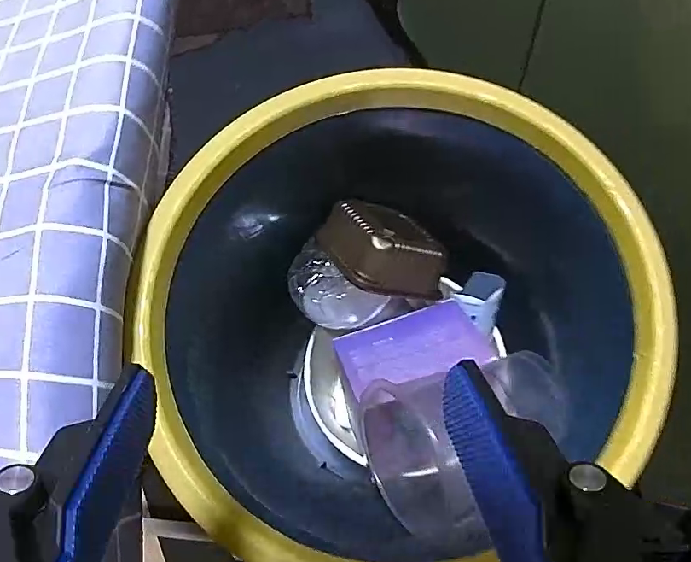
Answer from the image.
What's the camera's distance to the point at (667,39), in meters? 0.357 m
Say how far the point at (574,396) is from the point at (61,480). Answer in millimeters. 229 mm
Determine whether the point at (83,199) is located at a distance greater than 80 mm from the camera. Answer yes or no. yes
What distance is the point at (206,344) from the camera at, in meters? 0.257 m
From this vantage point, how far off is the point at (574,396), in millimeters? 236 mm
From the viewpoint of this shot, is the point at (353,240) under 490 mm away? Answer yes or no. yes
